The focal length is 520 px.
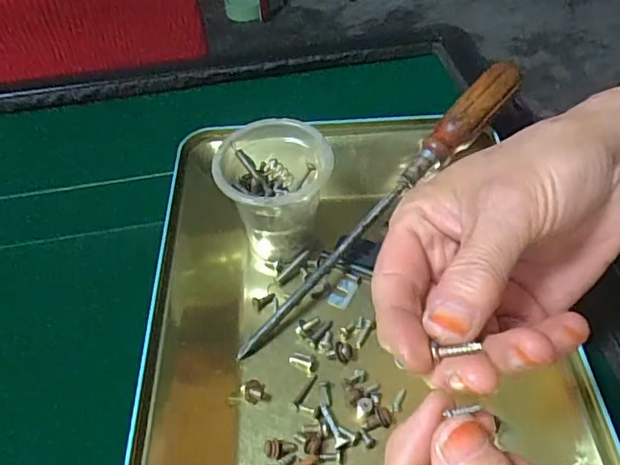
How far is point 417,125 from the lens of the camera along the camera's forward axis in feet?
1.17

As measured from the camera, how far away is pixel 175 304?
1.088ft

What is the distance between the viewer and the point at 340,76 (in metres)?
0.46

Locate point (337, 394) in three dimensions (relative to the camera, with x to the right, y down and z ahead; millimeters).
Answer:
(15, 85, 275)

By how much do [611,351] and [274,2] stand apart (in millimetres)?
1763

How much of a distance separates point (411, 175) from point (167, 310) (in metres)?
0.17

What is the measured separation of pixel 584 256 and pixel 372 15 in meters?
1.71

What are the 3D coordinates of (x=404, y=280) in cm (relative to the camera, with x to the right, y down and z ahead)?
(3.7, 1.9, 20.4)

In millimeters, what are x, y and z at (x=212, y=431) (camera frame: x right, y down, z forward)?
(-58, 118, 312)

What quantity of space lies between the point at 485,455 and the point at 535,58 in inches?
64.54

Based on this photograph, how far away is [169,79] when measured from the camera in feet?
1.44

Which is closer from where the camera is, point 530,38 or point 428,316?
point 428,316

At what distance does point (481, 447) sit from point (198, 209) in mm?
254

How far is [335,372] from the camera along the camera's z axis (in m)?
0.28

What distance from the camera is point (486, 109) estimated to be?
0.32 metres

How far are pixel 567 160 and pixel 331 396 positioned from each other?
0.528 feet

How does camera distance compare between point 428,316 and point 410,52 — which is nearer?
point 428,316

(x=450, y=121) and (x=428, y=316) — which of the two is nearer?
(x=428, y=316)

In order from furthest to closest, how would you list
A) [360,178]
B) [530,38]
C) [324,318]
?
[530,38]
[360,178]
[324,318]

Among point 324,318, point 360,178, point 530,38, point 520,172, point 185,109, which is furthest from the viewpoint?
point 530,38

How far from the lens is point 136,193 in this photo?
0.38 m

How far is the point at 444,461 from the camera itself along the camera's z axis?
148mm

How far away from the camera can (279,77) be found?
17.79 inches
